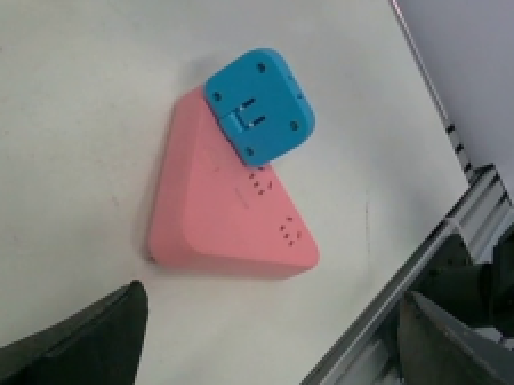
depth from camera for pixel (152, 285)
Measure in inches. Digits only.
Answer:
12.8
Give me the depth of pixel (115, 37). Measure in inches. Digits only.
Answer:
14.2
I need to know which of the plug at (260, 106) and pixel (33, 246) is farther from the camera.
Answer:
plug at (260, 106)
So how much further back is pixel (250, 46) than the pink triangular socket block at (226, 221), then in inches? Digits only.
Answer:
5.1
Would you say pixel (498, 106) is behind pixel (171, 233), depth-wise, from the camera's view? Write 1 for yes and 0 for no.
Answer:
1
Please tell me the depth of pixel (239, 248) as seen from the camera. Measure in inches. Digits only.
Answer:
12.7
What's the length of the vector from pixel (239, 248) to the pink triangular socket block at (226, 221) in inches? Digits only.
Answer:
0.7
